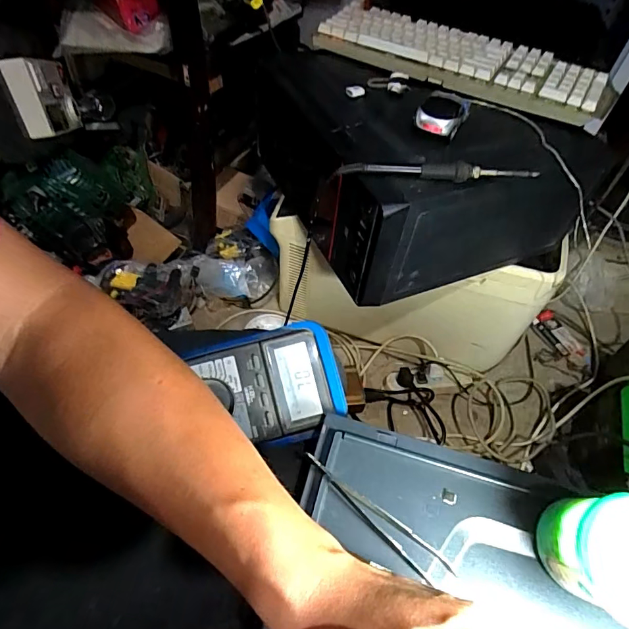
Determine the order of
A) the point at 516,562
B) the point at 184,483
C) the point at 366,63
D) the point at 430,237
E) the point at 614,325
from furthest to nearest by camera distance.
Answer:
the point at 614,325 → the point at 366,63 → the point at 430,237 → the point at 516,562 → the point at 184,483

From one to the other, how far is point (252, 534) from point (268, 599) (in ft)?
0.091

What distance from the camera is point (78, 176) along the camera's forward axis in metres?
0.733

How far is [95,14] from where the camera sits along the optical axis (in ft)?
2.145

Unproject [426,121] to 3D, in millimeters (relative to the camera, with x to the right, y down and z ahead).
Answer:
(135, -233, 514)

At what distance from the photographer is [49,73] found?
660 mm

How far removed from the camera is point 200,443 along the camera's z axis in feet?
0.744

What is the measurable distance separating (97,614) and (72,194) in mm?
660

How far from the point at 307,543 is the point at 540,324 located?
3.143ft

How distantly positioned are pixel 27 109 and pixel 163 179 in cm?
39.2

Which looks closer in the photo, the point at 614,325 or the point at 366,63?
the point at 366,63

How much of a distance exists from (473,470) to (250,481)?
0.169 m

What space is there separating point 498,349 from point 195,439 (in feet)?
2.366

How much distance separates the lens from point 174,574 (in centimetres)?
28.6

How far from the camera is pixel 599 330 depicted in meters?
1.022

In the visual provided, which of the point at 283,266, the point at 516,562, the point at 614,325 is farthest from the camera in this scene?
the point at 614,325

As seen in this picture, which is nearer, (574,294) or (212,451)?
(212,451)

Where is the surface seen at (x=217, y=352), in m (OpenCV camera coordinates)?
(-0.081, 0.031, 0.355)

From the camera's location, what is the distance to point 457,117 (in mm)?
511

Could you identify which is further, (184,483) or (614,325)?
(614,325)

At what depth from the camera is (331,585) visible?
0.195m

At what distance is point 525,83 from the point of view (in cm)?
58.3

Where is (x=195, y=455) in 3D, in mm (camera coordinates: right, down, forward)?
(-62, 74, 222)
